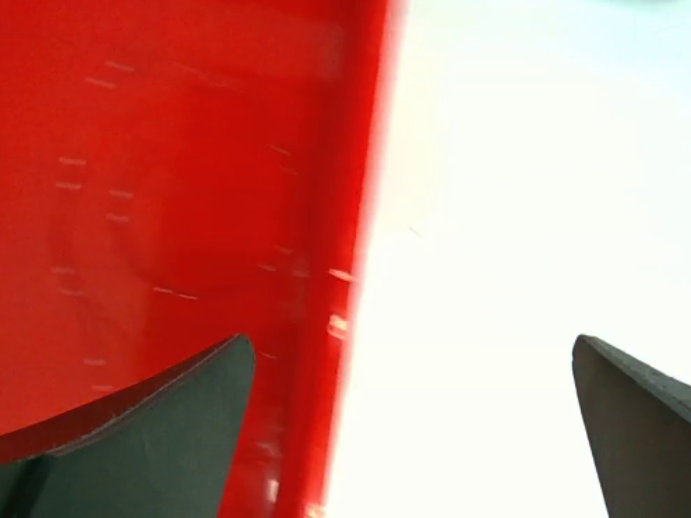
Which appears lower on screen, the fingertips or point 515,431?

point 515,431

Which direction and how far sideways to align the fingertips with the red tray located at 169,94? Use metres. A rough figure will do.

0.14 m to the left

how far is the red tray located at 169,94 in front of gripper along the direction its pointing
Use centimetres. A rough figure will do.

21 cm

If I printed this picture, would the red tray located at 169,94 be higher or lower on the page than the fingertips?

higher

